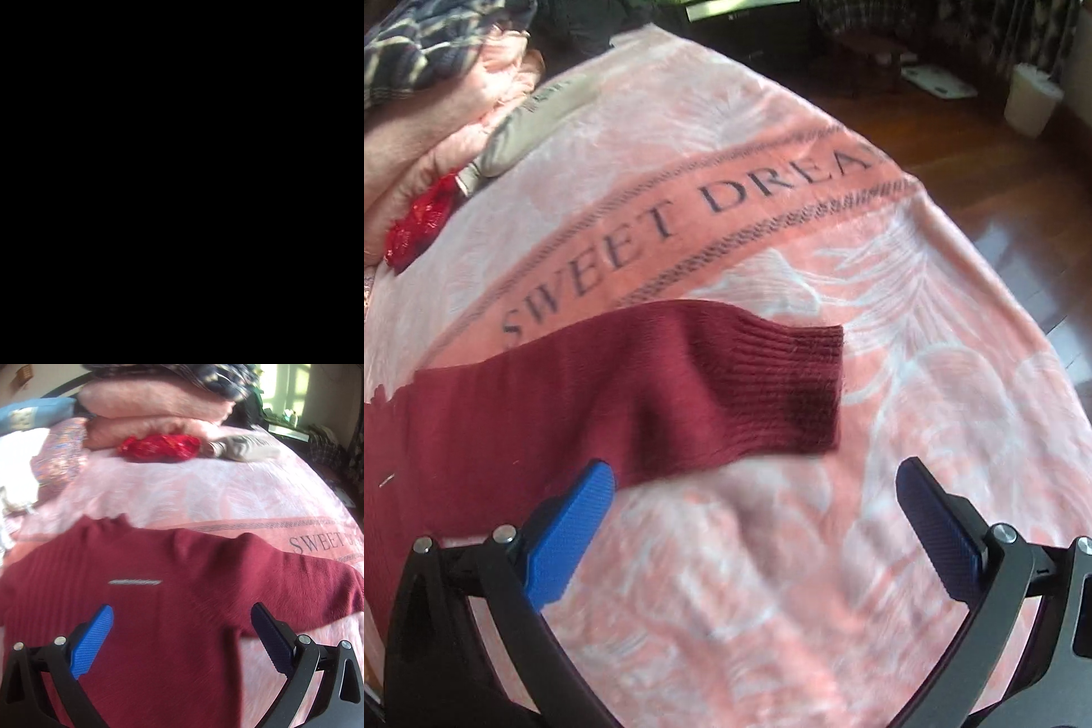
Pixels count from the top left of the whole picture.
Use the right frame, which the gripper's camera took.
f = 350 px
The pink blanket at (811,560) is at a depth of 17 centimeters.
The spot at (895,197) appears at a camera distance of 24 centimeters.
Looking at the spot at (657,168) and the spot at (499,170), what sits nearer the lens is the spot at (657,168).
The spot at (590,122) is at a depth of 38 centimeters.
